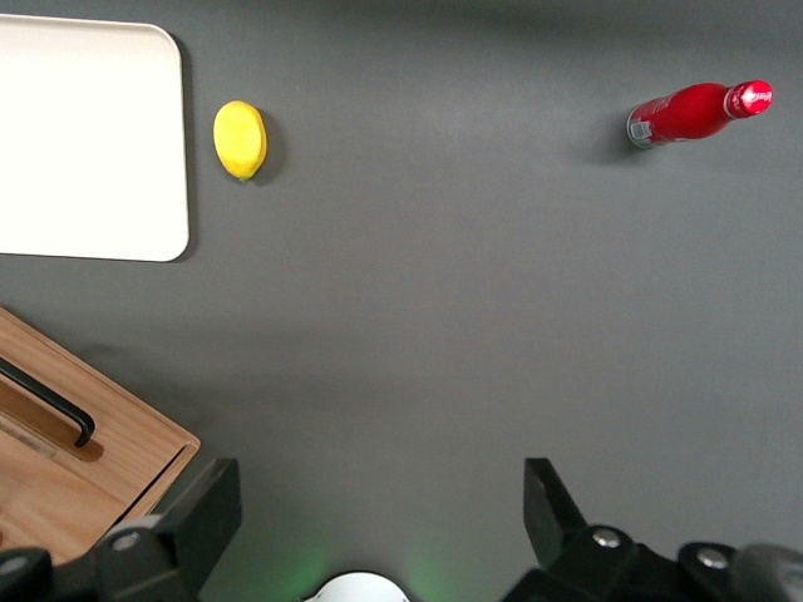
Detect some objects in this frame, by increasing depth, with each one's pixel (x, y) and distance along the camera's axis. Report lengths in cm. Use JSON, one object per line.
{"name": "red bottle", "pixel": [696, 110], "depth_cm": 44.8}
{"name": "wooden drawer box", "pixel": [59, 496], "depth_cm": 45.7}
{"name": "yellow lemon", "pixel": [240, 134], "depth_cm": 53.4}
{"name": "white tray", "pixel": [93, 164], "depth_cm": 57.5}

